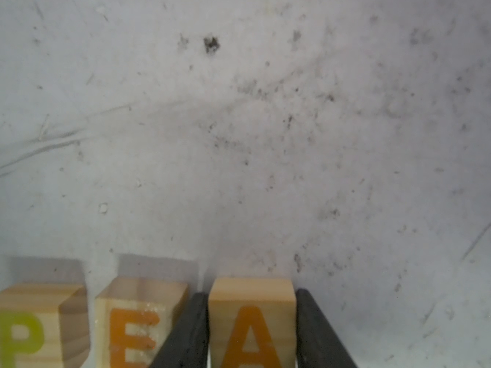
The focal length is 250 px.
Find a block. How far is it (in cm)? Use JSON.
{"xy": [251, 304], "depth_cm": 8.6}
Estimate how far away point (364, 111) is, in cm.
9.1
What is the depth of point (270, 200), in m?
0.095
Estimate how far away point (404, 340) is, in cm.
9.7
